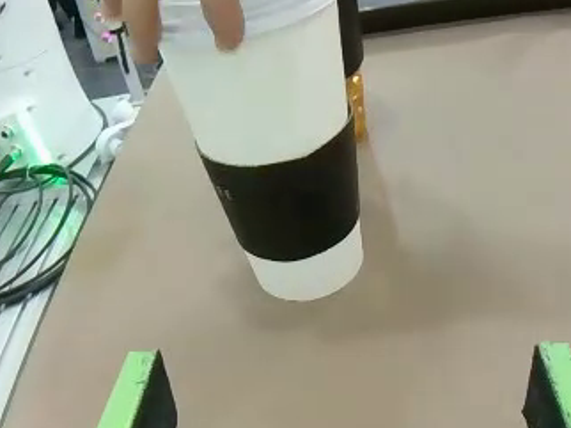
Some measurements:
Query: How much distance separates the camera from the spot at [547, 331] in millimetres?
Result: 278mm.
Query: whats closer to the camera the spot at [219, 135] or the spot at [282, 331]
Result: The spot at [219, 135].
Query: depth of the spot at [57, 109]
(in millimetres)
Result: 784mm.
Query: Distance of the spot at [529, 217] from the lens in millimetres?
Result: 343mm.
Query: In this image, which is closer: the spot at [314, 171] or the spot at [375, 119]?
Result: The spot at [314, 171].
